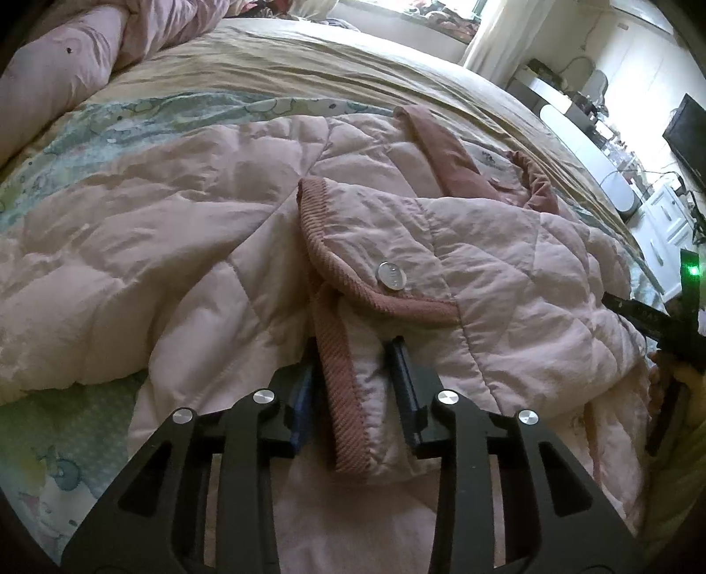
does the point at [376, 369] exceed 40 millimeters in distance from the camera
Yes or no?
yes

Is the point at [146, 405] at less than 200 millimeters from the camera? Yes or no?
yes

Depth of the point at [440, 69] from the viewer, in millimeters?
around 736 millimeters

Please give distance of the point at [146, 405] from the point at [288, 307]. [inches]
around 3.2 inches

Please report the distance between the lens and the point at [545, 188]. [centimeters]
around 26.6 centimeters

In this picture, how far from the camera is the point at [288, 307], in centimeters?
around 12.0 centimeters

